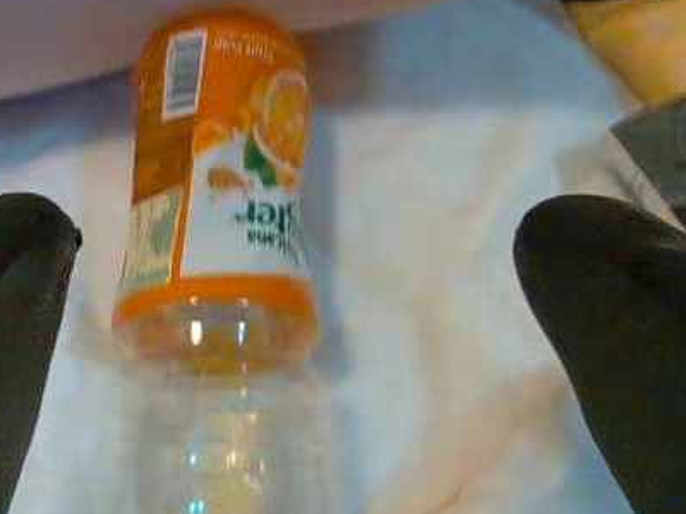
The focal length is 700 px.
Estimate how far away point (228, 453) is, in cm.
16.3
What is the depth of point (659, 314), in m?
0.072
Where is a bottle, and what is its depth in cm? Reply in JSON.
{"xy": [216, 329], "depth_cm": 16.4}
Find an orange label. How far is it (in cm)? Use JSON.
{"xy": [220, 77], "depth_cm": 19.3}
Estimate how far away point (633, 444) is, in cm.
7.9
